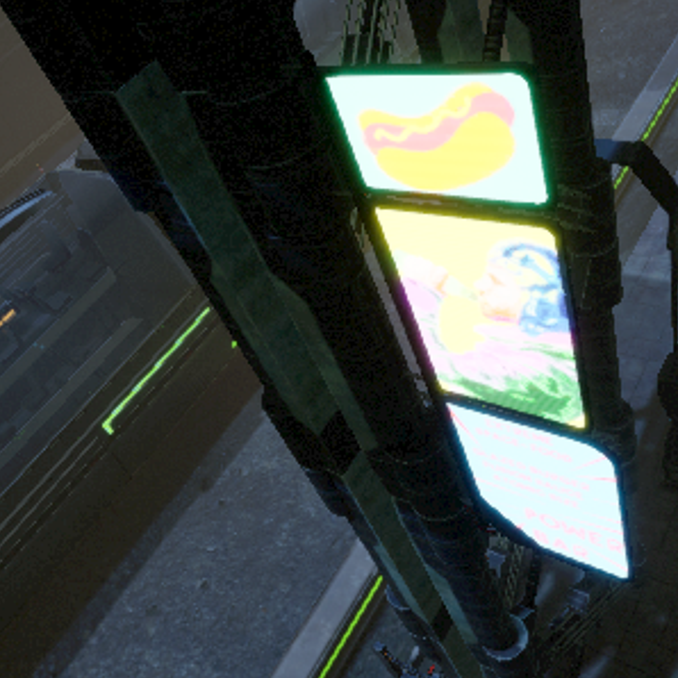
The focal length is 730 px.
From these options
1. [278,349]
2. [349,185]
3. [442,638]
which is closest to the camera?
[349,185]

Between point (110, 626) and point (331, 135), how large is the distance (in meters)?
13.2

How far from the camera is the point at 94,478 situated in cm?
1381

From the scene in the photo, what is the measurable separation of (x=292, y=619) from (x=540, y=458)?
9937 millimetres

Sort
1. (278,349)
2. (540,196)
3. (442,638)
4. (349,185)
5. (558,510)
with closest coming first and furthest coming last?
(540,196) < (349,185) < (558,510) < (278,349) < (442,638)

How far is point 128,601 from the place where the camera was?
13840mm

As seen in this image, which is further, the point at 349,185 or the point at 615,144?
the point at 615,144

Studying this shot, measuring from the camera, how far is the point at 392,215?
289 centimetres

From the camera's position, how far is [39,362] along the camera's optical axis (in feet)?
50.0

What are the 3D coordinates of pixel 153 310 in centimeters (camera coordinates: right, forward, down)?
(-405, 1597, -60)

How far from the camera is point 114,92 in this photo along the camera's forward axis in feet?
10.4

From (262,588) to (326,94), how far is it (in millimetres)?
11835

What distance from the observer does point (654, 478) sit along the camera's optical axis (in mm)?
10829

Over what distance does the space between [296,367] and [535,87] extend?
8.69 ft

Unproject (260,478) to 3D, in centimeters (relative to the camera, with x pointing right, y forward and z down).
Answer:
(-160, 1487, 289)

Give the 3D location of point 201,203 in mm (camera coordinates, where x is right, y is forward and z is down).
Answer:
(-679, 3625, -665)

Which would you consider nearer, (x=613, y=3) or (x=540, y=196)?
(x=540, y=196)

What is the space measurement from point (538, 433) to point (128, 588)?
41.1 feet

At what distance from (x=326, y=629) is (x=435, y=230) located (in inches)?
388

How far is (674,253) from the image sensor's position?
7638 millimetres

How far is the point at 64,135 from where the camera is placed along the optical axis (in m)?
29.1

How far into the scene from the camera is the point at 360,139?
8.80ft

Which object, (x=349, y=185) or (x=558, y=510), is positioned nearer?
(x=349, y=185)
